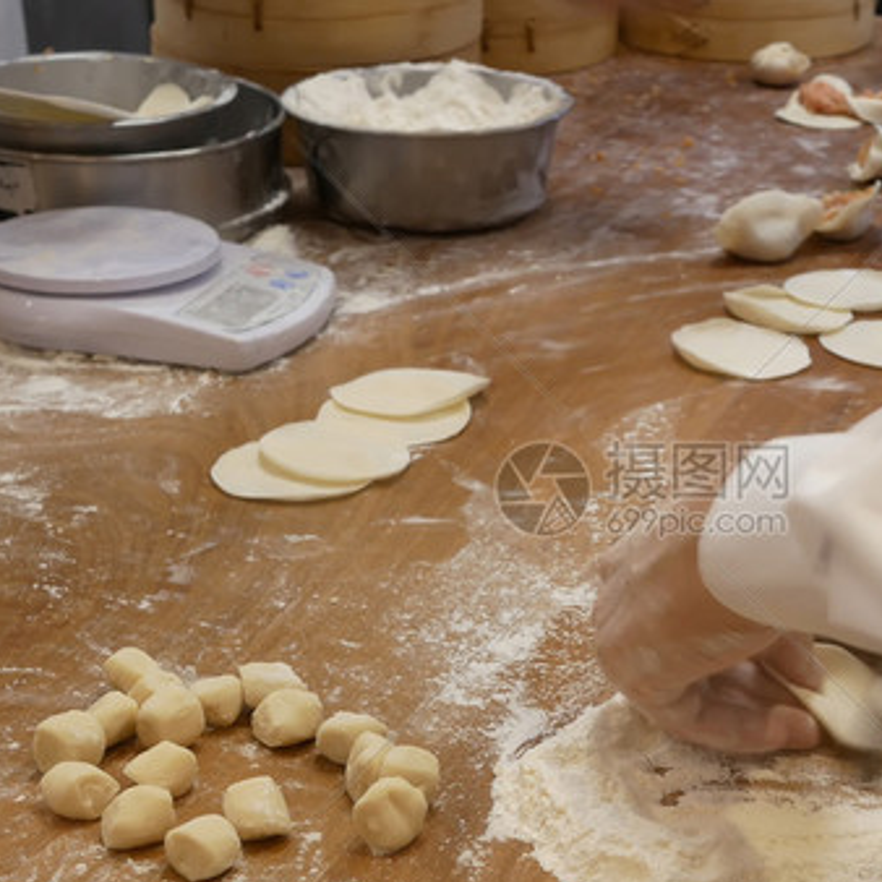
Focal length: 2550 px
the piece of dough in hand at 862,703 observed depth (feet): 4.0
the stainless steel bowl with flour at 429,144 actual length (feet): 0.6
estimated 3D distance, the digital kitchen scale at 139,288 to the piece of dough in hand at 862,703 (feet): 1.8
the digital kitchen scale at 139,288 depth (feet): 5.0
